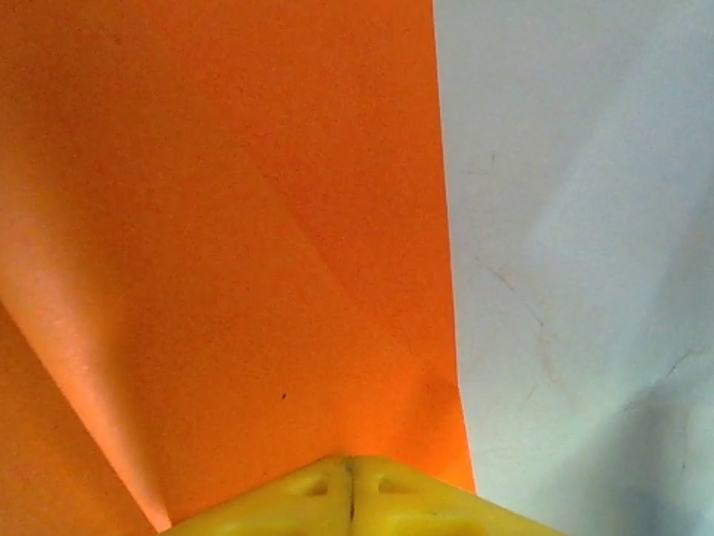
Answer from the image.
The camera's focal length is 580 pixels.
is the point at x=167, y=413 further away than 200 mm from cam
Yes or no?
No.
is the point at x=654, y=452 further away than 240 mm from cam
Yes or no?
No.
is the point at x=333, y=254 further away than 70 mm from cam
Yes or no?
Yes.
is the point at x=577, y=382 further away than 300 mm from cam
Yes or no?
No.
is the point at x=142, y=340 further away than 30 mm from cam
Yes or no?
Yes.
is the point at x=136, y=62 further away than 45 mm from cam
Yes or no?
Yes.
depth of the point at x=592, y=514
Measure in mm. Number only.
143
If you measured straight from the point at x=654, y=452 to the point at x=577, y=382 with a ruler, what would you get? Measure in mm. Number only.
48
